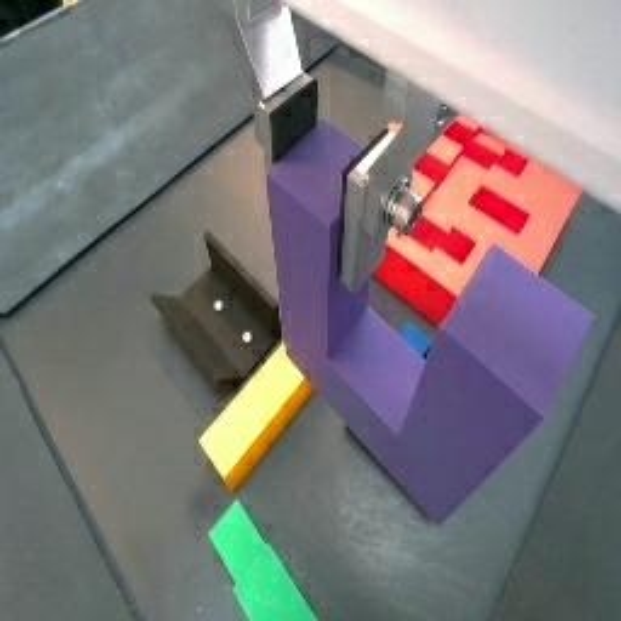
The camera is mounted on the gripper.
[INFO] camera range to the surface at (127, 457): 38 centimetres
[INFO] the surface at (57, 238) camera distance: 49 centimetres
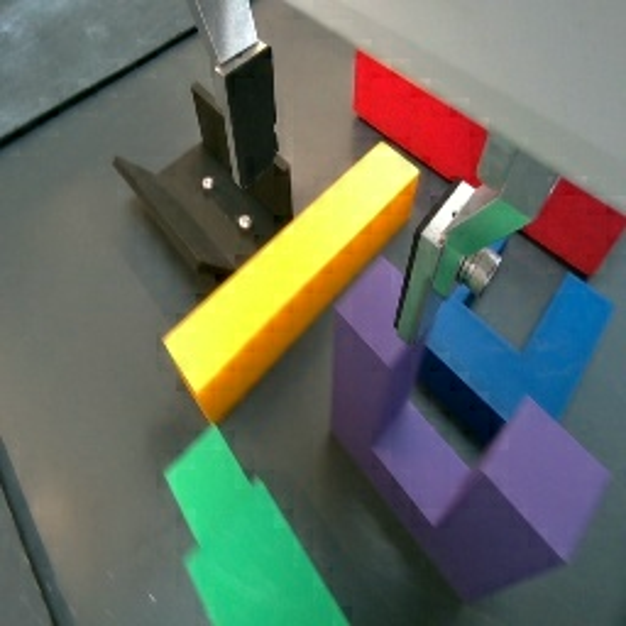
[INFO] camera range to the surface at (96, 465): 23 centimetres
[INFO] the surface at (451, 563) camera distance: 18 centimetres
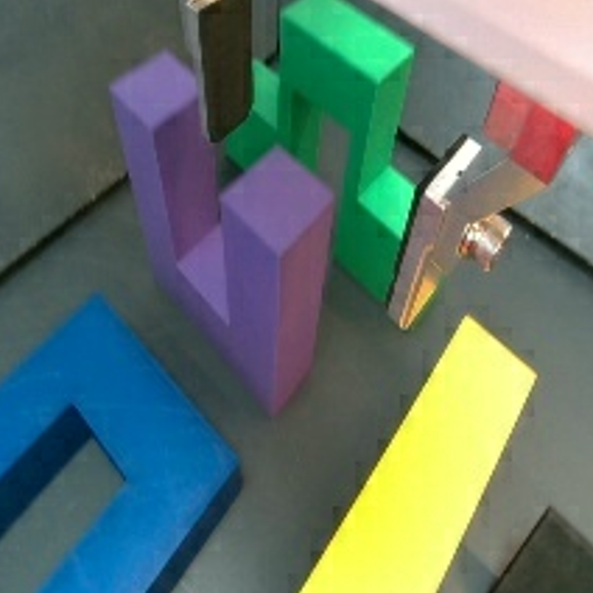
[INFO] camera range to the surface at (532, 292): 28 centimetres
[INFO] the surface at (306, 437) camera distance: 22 centimetres
